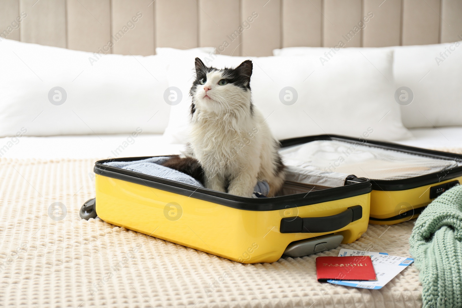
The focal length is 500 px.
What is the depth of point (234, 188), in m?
1.02
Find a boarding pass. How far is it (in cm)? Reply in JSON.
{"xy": [380, 267], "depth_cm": 86.2}
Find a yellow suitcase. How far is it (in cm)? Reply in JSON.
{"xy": [230, 215], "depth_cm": 85.8}
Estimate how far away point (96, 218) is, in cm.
108.7
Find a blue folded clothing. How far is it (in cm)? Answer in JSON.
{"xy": [172, 174], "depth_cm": 100.2}
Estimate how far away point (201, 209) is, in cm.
89.3
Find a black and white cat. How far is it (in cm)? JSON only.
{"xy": [231, 132], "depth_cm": 100.8}
